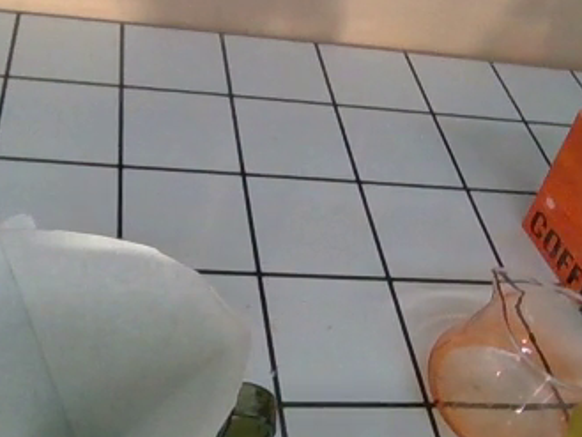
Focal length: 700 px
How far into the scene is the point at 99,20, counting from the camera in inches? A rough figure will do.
about 26 inches
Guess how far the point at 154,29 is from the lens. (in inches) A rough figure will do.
about 26 inches
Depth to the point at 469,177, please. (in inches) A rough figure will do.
about 25 inches
